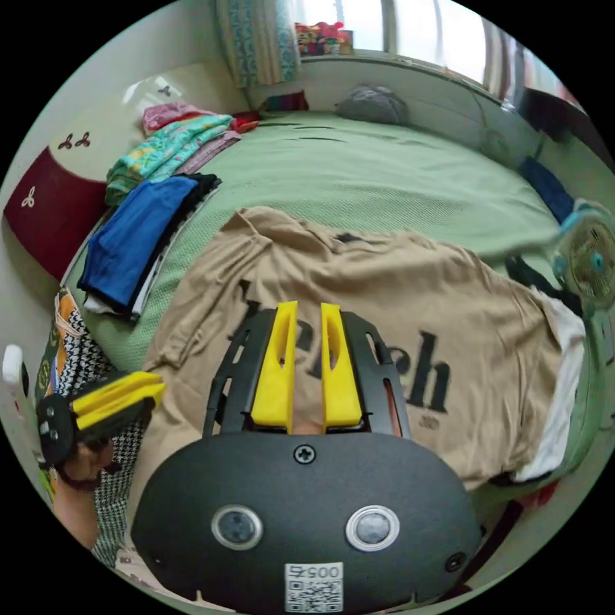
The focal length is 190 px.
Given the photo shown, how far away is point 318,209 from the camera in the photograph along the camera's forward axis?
33.5 centimetres

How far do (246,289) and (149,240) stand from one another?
9.87 inches

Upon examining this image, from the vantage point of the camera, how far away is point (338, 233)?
30.5cm

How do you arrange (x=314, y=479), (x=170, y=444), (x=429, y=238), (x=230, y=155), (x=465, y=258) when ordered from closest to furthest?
1. (x=314, y=479)
2. (x=170, y=444)
3. (x=465, y=258)
4. (x=429, y=238)
5. (x=230, y=155)

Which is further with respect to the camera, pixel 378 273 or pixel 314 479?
pixel 378 273

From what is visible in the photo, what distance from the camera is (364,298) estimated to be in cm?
24.9

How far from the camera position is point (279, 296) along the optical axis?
26.1cm

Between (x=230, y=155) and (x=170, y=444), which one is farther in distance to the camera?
(x=230, y=155)

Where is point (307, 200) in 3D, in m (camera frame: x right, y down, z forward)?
(-0.001, -0.217, 0.348)

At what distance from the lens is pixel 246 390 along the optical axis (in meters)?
0.07

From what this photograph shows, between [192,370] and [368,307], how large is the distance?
27.0 centimetres

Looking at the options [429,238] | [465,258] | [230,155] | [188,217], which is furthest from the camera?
[230,155]

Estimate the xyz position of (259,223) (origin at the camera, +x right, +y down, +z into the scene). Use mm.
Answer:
(-87, -153, 317)

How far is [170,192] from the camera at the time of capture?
0.31 meters

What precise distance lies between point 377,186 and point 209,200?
41.6 cm

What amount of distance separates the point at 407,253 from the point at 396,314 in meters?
0.10

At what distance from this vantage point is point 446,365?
199 mm

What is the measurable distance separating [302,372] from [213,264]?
22.5cm

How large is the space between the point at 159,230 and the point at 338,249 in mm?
355

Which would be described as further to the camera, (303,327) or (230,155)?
(230,155)

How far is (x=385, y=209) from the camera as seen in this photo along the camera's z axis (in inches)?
12.88

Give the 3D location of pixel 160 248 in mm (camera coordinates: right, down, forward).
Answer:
(-305, -123, 313)

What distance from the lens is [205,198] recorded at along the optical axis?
401 millimetres
